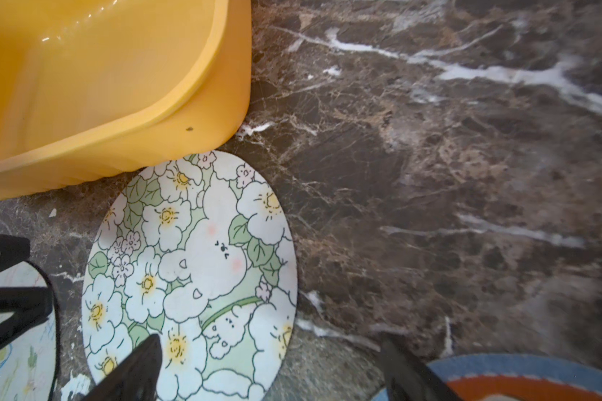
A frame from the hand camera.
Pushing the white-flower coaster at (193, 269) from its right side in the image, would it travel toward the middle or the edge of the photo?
the edge
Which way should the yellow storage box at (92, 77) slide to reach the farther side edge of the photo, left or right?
right
